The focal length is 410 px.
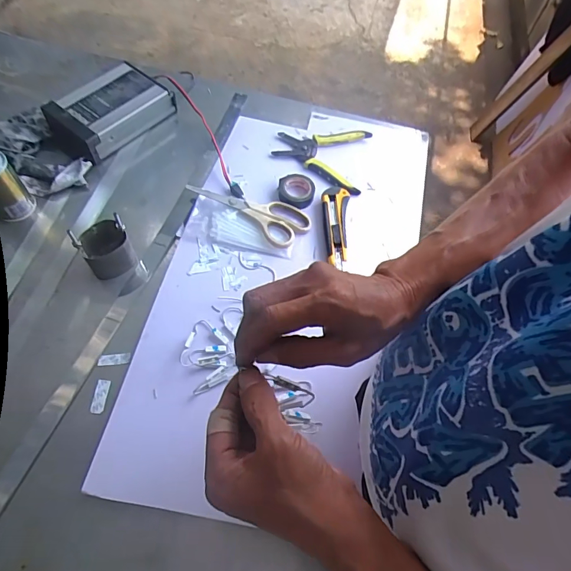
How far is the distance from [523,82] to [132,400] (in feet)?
6.21

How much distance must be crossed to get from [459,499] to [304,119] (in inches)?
26.28

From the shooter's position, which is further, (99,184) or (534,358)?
(99,184)

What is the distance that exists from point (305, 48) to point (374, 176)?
2027 millimetres

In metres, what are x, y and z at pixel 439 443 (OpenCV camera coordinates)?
(0.091, 0.094, 0.244)

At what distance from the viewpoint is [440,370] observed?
277 mm

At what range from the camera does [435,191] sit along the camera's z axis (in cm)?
174.1

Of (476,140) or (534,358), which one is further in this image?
(476,140)

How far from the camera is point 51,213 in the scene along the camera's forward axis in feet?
2.12

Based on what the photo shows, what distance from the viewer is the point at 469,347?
0.26 m

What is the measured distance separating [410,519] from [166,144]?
2.210ft

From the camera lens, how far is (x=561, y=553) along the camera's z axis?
0.21 metres

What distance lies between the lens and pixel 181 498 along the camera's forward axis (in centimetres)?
43.8

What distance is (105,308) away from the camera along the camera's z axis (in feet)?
1.81

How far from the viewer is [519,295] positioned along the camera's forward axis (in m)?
0.23

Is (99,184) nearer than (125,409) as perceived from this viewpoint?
No

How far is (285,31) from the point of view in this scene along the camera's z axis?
2.47m

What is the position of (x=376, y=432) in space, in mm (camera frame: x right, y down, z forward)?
(70, 113, 318)

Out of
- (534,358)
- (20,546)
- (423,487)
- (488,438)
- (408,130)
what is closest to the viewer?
(534,358)

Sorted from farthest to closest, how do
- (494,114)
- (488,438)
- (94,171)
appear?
(494,114), (94,171), (488,438)

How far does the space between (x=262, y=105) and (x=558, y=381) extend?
69.8cm

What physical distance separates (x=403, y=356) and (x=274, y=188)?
16.51 inches

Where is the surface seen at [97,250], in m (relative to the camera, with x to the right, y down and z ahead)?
(-0.265, -0.049, 0.580)
